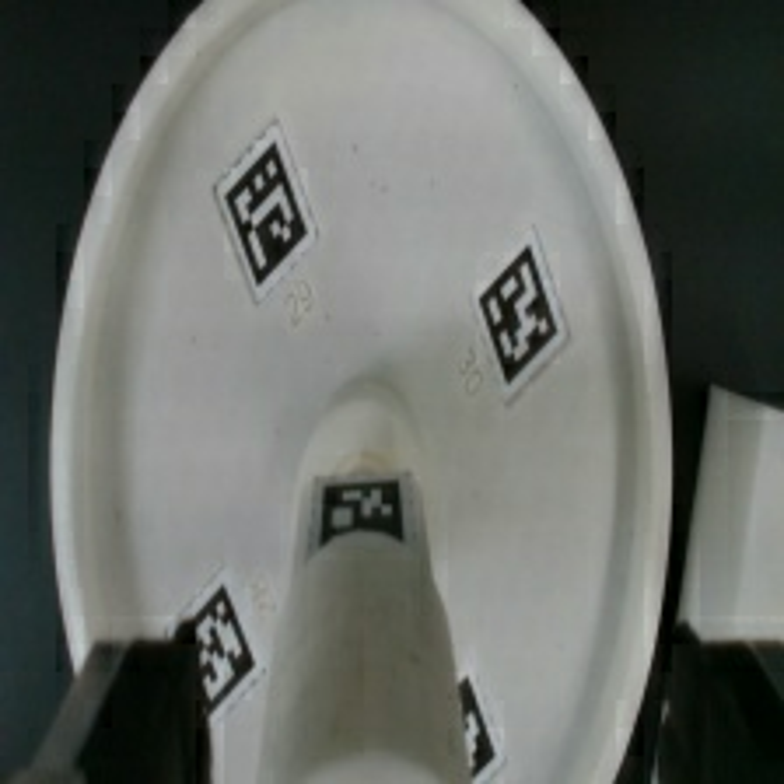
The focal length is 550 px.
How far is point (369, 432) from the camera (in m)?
0.173
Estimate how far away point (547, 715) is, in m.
0.201
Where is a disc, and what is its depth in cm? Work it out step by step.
Pixel: (299, 204)
Opposite edges: (57, 392), (666, 392)
Size in the image = 666 - 57 = 609 px
Actual size ~ 20.4 cm
Distance from the camera = focal length * actual size / size in the image = 550 * 20.4 / 609 = 18.4 cm
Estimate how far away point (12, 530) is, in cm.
19.4
